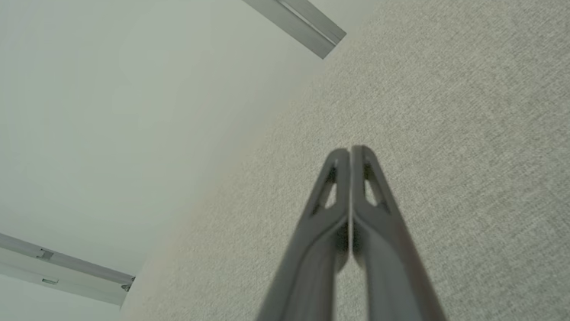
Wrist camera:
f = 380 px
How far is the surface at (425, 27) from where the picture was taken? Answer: 27.5 cm
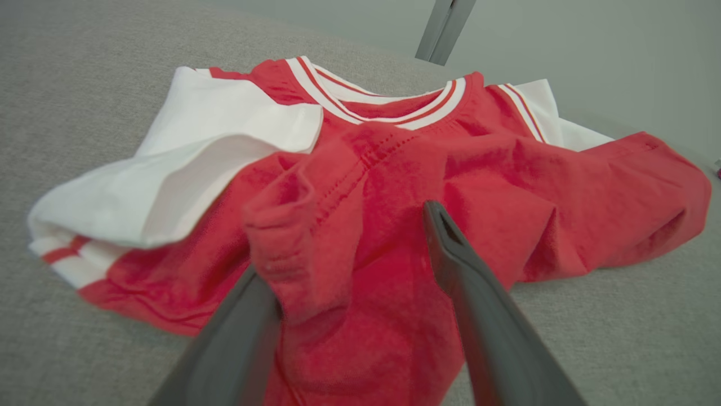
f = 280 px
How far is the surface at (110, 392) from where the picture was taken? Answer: 8.6 cm
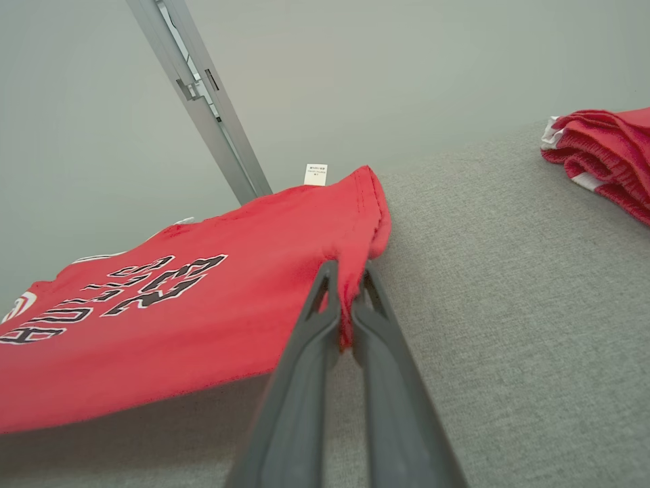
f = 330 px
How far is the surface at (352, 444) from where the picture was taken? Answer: 15.6 cm
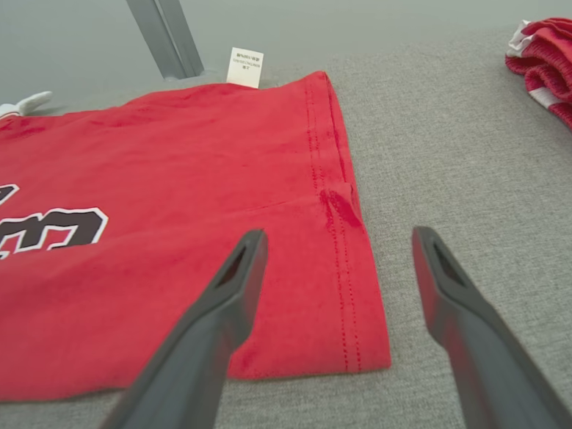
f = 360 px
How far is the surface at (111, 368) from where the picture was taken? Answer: 16.2 cm
